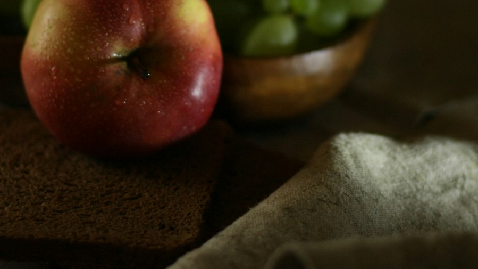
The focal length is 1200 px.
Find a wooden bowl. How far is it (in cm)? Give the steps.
Location: (291, 78)
Opposite edges: (221, 104), (366, 49)
Span in the image = √((366 - 221)² + (104 - 49)²) = 155 px
Real span ≈ 6.1 cm
Depth = focal length · real span / span in the image = 1200 · 6.1 / 155 = 47.2 cm
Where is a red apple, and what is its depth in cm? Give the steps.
Location: (123, 63)
Opposite edges: (21, 68), (221, 57)
Span in the image = √((221 - 21)² + (68 - 57)²) = 200 px
Real span ≈ 7.2 cm
Depth = focal length · real span / span in the image = 1200 · 7.2 / 200 = 43.2 cm
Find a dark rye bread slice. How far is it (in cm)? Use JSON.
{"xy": [220, 211], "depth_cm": 41.6}
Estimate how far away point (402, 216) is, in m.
0.403
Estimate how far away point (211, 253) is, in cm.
37.6
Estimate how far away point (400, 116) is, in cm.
51.5
